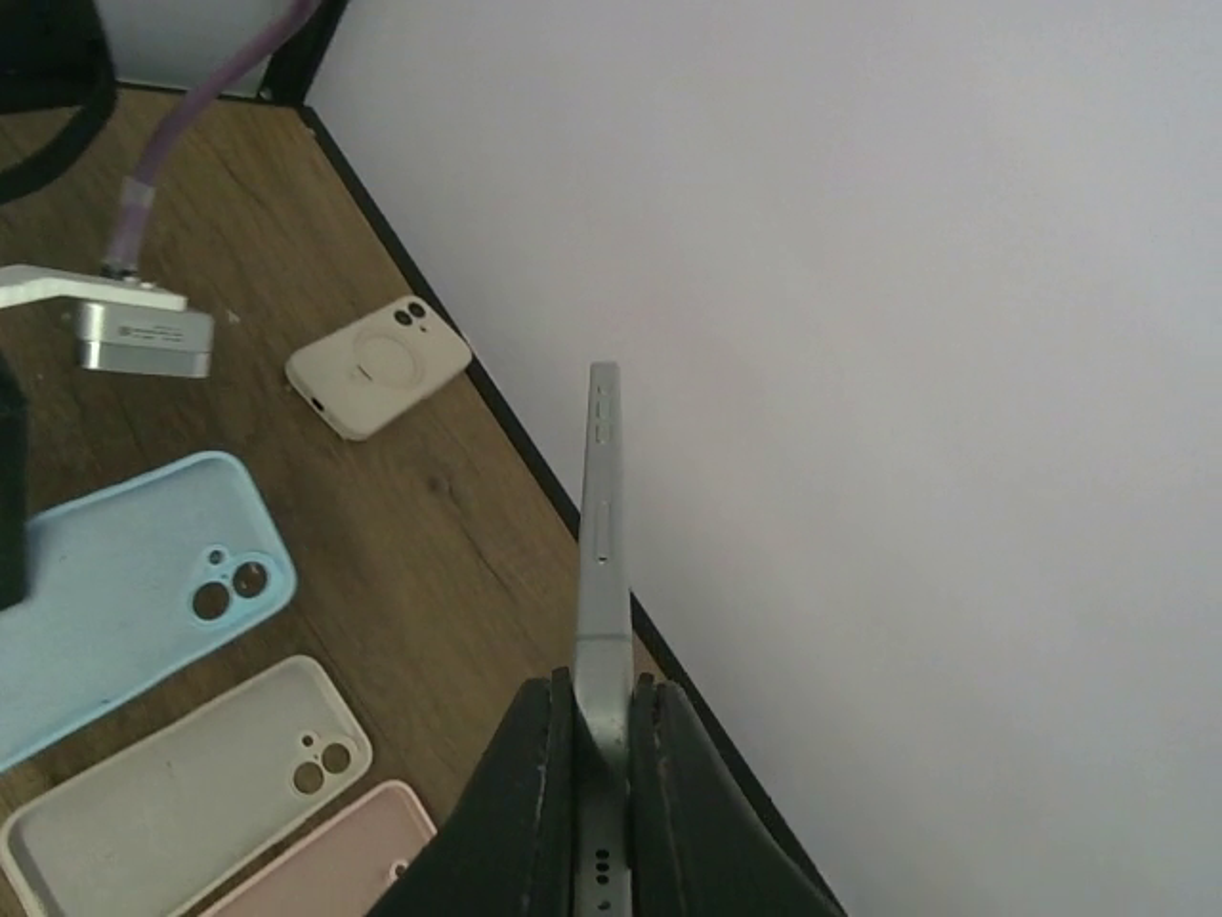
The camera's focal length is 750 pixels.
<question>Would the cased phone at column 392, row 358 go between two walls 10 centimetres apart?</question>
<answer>yes</answer>
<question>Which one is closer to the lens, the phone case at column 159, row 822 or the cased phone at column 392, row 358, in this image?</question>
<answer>the phone case</answer>
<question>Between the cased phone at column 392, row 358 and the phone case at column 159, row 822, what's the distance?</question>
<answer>approximately 33.7 centimetres</answer>
